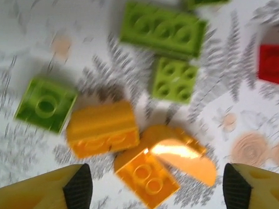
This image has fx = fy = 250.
Along the gripper's pointing direction, the long green brick at <163, 28> lies ahead of the fingertips by 5 inches.
For alignment with the green square brick at <174, 79>, the direction of travel is right.
The gap between the jaw tips and the ridged orange block at <102, 129> is about 3 inches.
Relative to the jaws, the side-to-side position of the small green square at <46, 104> is 3 inches to the left.
The fingertips would draw even with the green square brick at <174, 79> after a forward move of 4 inches.
